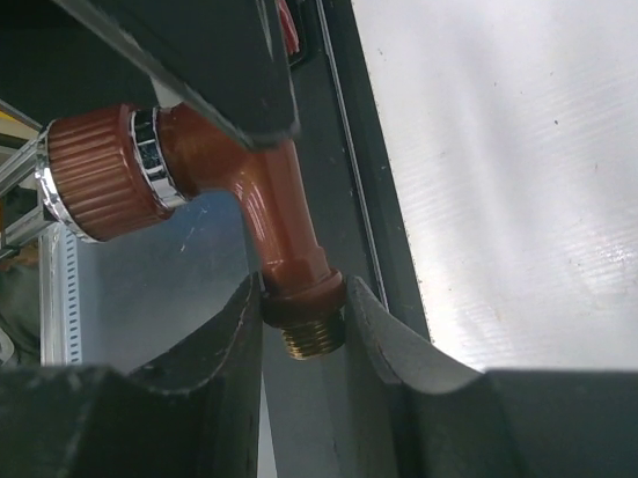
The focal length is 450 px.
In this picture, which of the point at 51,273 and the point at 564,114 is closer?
the point at 564,114

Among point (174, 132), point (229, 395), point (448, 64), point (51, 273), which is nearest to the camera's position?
point (229, 395)

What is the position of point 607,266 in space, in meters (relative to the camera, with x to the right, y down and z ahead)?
(0.175, 0.017, 0.275)

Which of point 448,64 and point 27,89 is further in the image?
point 448,64

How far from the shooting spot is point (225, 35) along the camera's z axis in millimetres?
84

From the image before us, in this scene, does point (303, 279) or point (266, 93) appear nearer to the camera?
point (266, 93)

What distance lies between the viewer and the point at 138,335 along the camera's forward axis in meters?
0.533

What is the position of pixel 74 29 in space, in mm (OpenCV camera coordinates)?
(-83, -71, 149)

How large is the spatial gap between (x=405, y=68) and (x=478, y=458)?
367 millimetres

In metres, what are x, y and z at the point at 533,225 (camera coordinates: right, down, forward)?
(0.142, -0.009, 0.301)

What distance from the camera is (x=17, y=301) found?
76.3 cm

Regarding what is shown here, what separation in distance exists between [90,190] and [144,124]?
0.022 metres

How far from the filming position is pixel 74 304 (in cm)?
62.9

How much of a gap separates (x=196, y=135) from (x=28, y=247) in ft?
2.503

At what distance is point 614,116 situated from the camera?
28.1cm

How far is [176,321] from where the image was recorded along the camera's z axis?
0.498 m

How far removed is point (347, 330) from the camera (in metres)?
0.134

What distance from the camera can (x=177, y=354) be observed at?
0.275ft

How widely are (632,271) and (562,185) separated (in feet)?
0.215

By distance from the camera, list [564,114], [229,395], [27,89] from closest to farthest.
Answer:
[229,395]
[27,89]
[564,114]

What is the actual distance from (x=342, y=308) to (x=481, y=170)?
0.753ft

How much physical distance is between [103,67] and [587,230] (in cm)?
28.0

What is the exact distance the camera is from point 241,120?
3.59 inches
